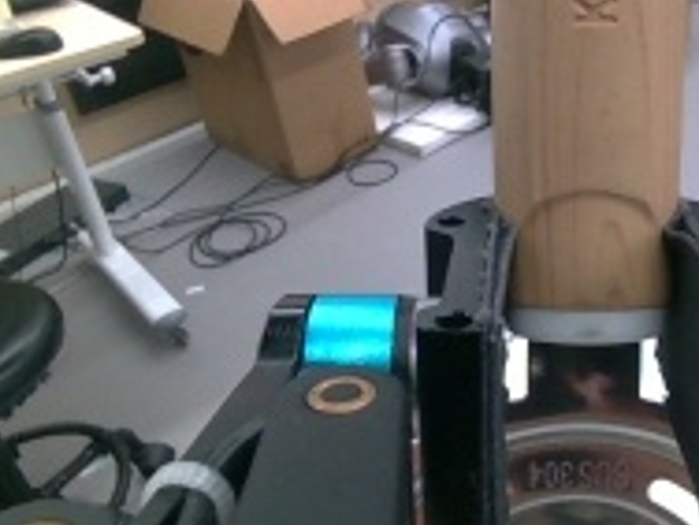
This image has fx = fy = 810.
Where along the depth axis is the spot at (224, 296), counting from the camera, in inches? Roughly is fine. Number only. 75
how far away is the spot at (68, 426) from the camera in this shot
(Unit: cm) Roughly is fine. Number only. 141
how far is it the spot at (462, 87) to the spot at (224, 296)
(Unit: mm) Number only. 1036
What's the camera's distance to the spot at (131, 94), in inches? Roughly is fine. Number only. 104
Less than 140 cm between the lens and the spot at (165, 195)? no
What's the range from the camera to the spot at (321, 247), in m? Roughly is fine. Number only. 2.00
